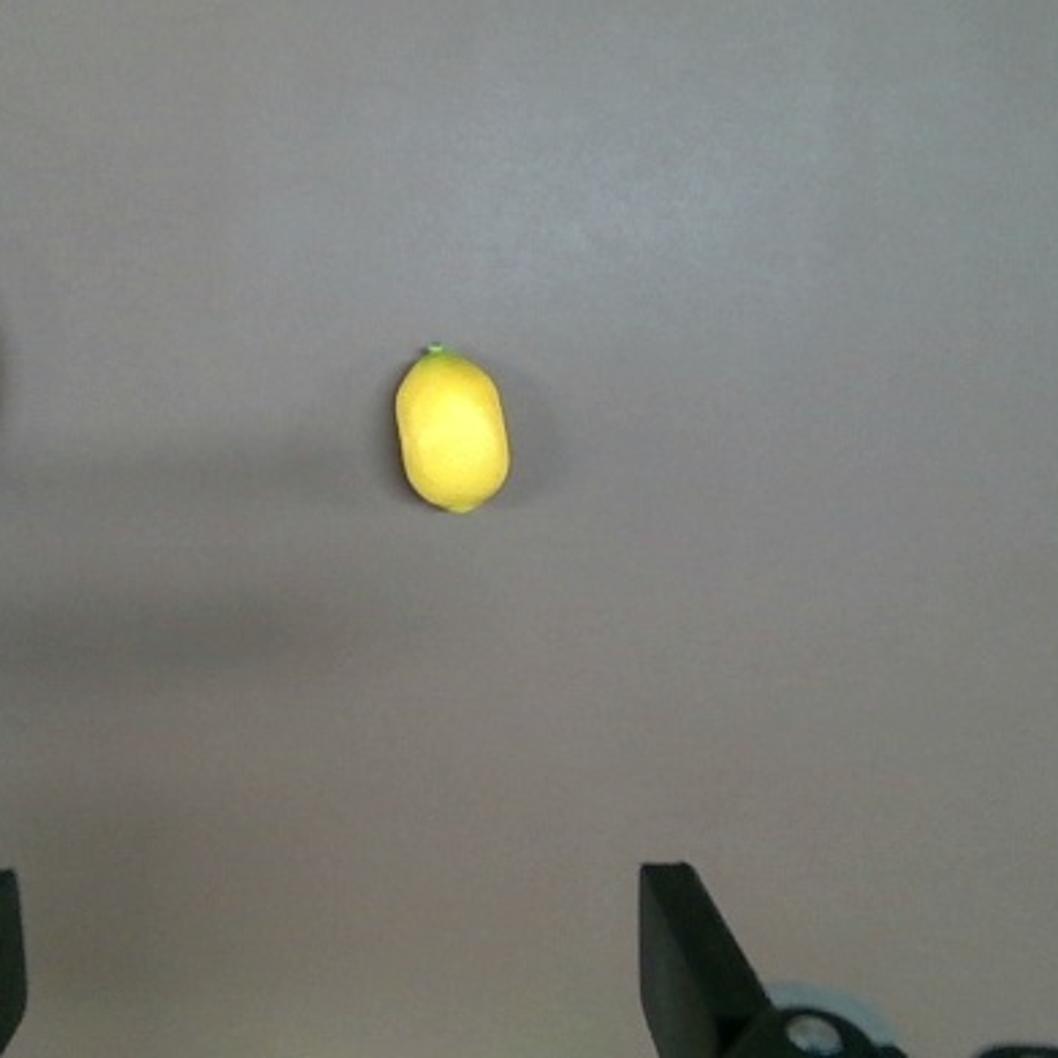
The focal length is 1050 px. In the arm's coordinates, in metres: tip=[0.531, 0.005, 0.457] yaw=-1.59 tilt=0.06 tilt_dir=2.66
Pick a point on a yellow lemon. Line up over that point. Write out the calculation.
Yellow lemon: at (446, 400)
Where the gripper would land: (397, 466)
Gap right in the picture ~ 0.027 m
Gap up in the picture ~ 0.043 m
Picture right, in the arm's axes = (cos(yaw), sin(yaw)) = (cos(-1.59), sin(-1.59)) = (-0.019, -1.000)
Picture up, in the arm's axes = (-sin(yaw), cos(yaw)) = (1.000, -0.019)
Move = gap right * picture right + gap up * picture up = 0.027 * (-0.019, -1.000) + 0.043 * (1.000, -0.019) = (0.042, -0.028) m
Target = tip + move = (0.531, 0.005) + (0.042, -0.028) = (0.573, -0.023) m
Distance to move = sqrt(0.042**2 + (-0.028)**2) = 0.050 m
Lined up before the move (within 0.02 m)? 0.050 >= 0.02, so no
